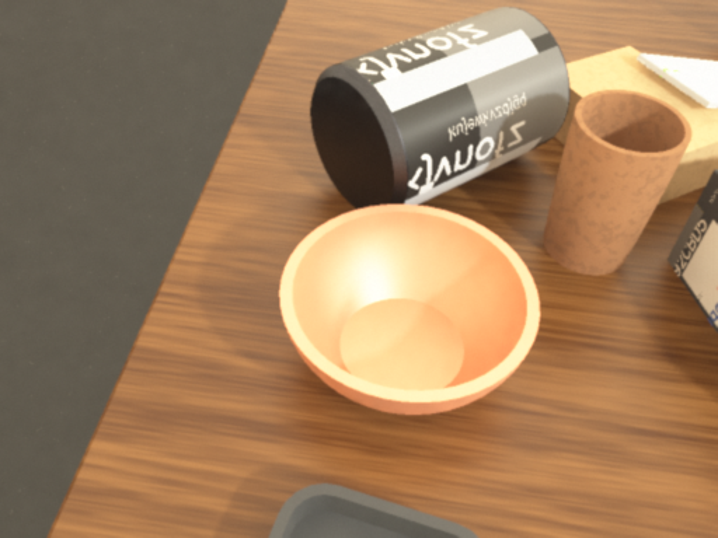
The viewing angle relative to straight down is 43°.
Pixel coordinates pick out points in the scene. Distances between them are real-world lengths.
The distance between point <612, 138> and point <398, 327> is 13.0 centimeters.
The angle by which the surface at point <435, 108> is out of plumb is 46°.
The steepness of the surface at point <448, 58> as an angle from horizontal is 14°.
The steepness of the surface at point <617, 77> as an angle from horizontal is 0°.
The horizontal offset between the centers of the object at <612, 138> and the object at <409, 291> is 11.2 centimeters.
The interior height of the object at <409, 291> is 3.4 centimeters.
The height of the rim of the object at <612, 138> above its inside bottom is 6.4 centimeters.
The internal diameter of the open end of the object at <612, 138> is 4.1 centimeters.
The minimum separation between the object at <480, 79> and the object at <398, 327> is 1.0 centimeters.
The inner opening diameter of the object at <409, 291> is 8.8 centimeters.
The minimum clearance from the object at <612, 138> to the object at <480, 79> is 2.6 centimeters.
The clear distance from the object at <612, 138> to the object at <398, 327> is 4.1 centimeters.
